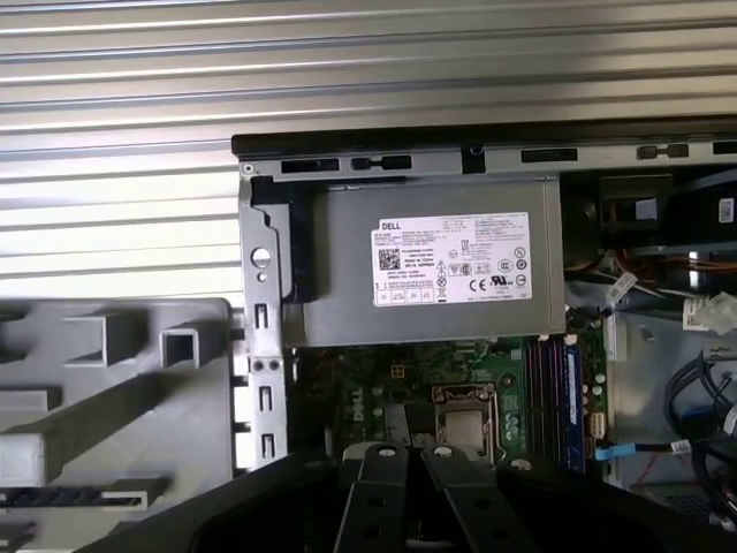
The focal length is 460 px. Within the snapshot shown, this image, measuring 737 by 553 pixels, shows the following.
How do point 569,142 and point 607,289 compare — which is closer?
point 569,142

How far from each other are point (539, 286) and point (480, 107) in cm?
21.0

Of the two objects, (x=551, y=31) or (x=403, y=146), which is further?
(x=551, y=31)

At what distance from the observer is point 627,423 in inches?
15.14

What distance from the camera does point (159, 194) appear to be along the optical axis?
0.38 meters

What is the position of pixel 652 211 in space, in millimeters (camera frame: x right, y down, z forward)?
(142, -35, 227)

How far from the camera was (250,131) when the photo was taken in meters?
0.38

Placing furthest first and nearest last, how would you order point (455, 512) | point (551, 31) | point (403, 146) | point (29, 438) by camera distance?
point (551, 31) → point (29, 438) → point (403, 146) → point (455, 512)

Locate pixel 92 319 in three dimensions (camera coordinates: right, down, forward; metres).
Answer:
(-0.207, 0.029, 0.338)

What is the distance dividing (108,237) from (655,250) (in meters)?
0.42

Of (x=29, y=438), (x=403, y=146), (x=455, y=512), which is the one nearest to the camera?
(x=455, y=512)

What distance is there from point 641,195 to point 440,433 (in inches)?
9.04

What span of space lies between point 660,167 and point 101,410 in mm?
359

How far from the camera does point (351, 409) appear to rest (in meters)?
0.37

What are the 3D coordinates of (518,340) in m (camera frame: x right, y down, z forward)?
(0.121, 0.048, 0.368)

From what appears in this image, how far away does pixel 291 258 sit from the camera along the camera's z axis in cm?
21.0

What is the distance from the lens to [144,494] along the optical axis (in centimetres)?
35.5

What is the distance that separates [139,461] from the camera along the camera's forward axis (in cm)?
37.6

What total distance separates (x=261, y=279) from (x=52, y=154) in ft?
0.96

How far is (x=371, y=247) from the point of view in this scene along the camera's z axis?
0.731 feet

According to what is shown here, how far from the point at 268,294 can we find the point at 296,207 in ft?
0.14

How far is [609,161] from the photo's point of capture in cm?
21.3

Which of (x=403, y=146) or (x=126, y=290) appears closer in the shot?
(x=403, y=146)
